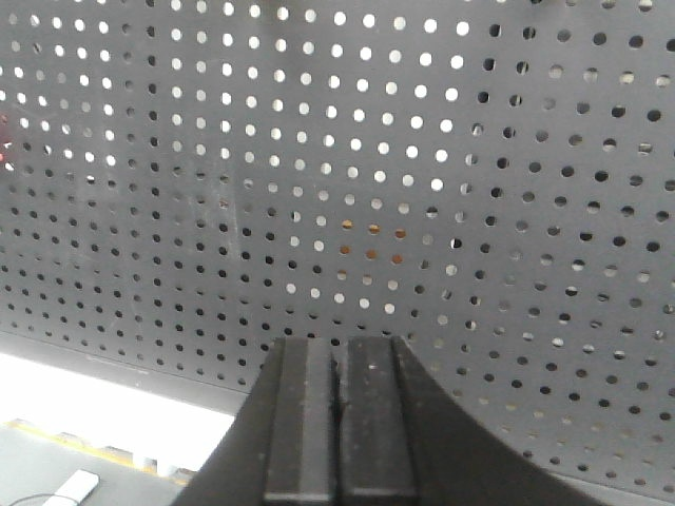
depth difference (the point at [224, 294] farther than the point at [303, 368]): 25 centimeters
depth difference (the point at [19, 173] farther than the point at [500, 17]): 10 centimeters
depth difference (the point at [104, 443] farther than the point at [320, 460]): 31 centimeters
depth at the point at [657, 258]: 27 centimeters
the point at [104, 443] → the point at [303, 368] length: 36 centimeters
